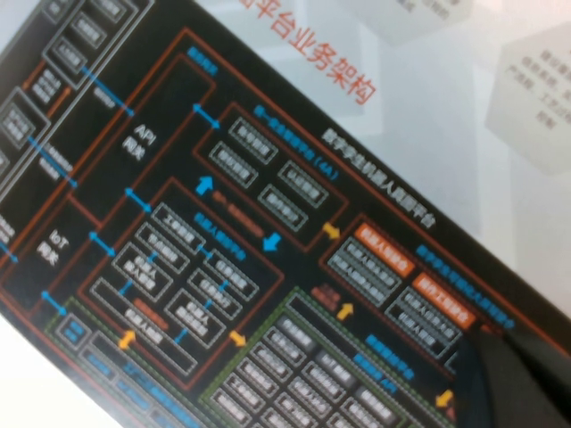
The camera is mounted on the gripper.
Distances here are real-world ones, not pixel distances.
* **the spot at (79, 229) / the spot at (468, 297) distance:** 99 millimeters
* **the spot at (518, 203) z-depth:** 131 millimeters
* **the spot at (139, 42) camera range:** 140 millimeters
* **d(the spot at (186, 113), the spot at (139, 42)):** 23 millimeters
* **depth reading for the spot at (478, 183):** 131 millimeters
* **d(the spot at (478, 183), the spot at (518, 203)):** 11 millimeters
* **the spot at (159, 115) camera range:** 138 millimeters
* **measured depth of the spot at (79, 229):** 143 millimeters
